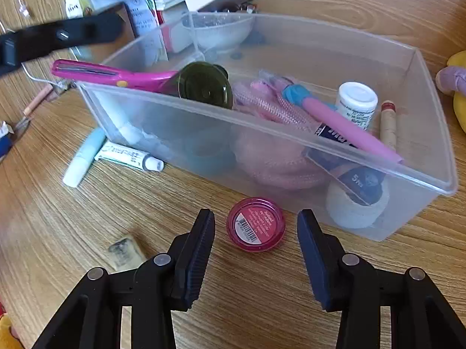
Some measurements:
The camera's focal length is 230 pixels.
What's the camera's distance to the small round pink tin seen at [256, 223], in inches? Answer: Around 5.2 in.
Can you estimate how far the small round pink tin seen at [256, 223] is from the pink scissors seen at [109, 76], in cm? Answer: About 15.1 cm.
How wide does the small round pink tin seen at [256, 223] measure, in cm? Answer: Best guess: 3.5 cm.
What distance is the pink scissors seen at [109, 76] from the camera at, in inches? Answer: 5.6 in, roughly.
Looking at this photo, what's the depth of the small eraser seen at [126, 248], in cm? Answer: Looks like 12.5 cm.
